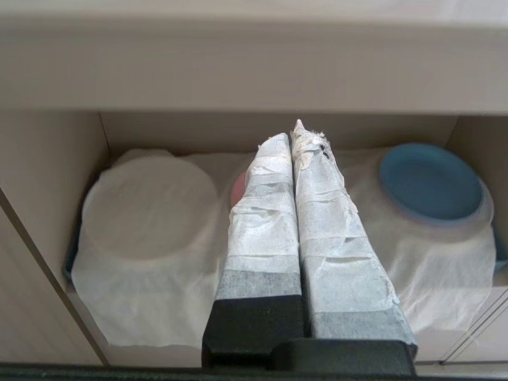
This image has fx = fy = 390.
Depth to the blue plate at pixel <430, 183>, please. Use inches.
29.6 in
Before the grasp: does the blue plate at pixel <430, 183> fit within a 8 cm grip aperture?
nope
